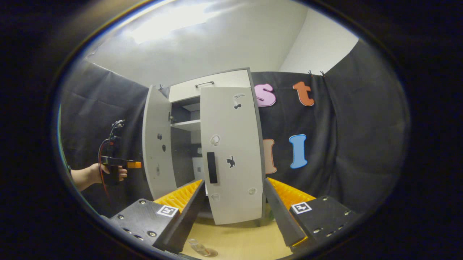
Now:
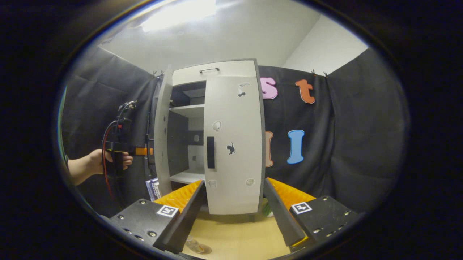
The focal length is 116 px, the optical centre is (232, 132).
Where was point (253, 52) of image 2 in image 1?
[247, 59]
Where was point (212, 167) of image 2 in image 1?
[215, 181]
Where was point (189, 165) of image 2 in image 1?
[195, 176]
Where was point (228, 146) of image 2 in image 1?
[228, 160]
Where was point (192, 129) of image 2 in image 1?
[195, 142]
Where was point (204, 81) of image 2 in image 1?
[199, 96]
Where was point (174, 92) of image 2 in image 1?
[174, 108]
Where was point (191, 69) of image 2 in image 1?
[187, 84]
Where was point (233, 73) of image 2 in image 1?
[228, 85]
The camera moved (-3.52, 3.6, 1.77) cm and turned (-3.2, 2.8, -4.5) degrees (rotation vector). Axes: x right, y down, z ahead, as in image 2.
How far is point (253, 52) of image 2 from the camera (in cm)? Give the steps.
Same point in image 1: (247, 59)
Lens distortion: too large to triangulate
Estimated depth ≈ 172.9 cm
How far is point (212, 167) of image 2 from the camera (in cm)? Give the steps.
Same point in image 1: (215, 181)
Lens distortion: too large to triangulate
Estimated depth ≈ 49.6 cm
